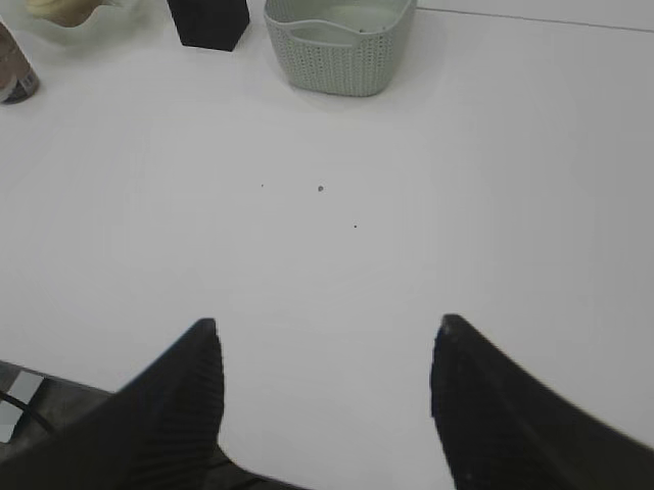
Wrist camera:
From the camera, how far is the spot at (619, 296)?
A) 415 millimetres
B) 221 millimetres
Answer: A)
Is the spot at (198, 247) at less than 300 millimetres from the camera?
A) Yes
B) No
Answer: B)
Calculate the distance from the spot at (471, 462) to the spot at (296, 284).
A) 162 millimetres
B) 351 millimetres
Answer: B)
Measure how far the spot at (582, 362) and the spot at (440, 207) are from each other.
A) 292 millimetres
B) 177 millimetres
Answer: B)
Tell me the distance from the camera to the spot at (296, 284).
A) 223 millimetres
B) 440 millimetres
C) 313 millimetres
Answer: B)
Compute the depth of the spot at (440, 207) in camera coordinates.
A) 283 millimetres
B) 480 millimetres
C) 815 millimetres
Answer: B)
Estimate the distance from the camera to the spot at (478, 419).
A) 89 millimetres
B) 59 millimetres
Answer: A)
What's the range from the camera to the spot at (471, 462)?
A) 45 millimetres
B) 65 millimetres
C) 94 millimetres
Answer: C)
